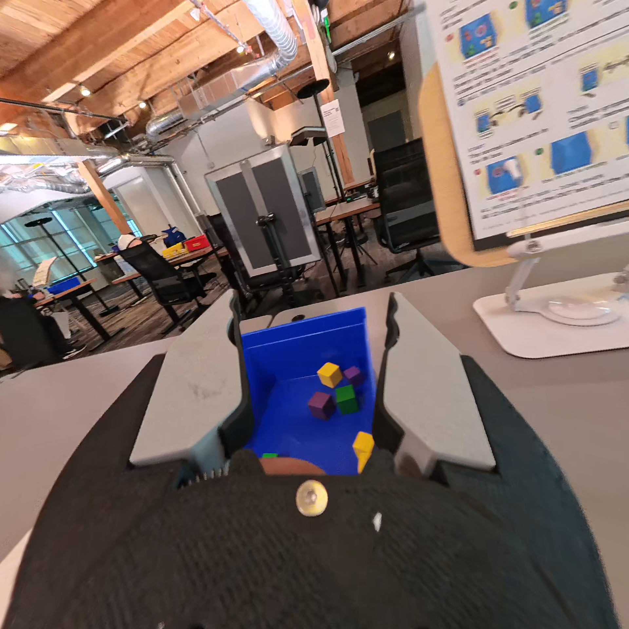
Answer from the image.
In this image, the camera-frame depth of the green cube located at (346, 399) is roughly 339 mm.
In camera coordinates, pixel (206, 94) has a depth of 4494 mm.
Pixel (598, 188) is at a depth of 259 mm.
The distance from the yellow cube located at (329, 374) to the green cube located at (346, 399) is 59 mm.
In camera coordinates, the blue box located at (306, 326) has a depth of 405 mm.
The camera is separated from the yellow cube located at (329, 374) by 391 mm.
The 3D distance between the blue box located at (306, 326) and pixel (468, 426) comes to 343 mm.
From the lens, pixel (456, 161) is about 292 mm away.
